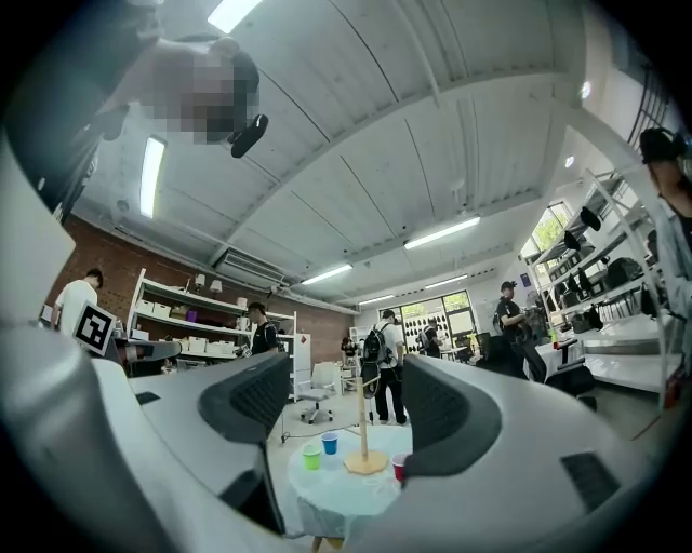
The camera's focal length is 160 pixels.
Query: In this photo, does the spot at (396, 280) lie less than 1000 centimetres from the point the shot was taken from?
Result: yes
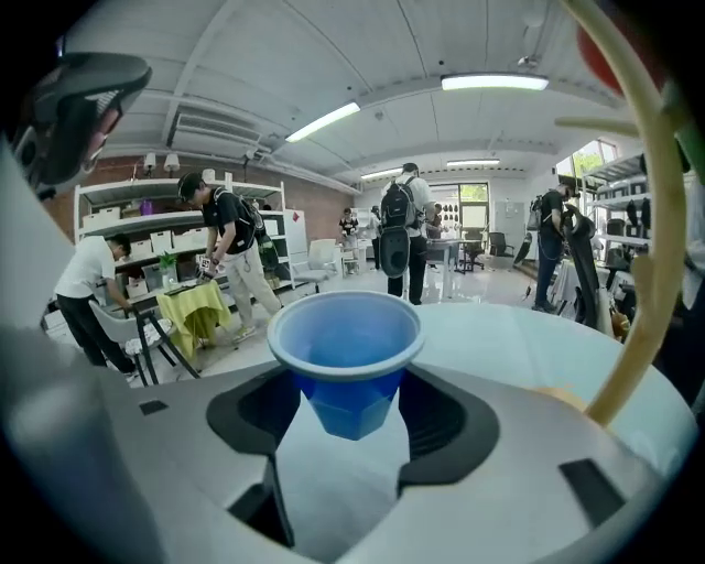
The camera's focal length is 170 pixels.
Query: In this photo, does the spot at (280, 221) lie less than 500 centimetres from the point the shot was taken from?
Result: yes
